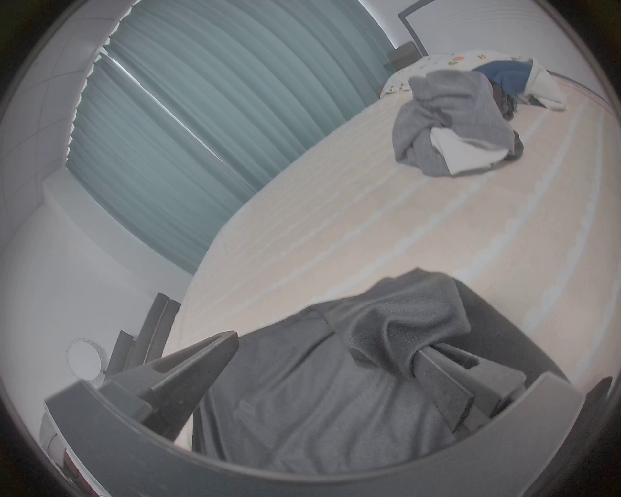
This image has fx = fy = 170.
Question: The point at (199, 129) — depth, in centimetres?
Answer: approximately 101.7 centimetres

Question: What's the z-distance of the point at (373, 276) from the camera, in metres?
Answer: approximately 0.200 metres

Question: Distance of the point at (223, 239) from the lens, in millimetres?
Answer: approximately 934 millimetres

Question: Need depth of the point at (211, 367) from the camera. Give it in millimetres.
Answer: approximately 62 millimetres

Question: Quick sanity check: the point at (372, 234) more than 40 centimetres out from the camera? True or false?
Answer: false

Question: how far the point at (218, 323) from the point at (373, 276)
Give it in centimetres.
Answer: approximately 40.0 centimetres

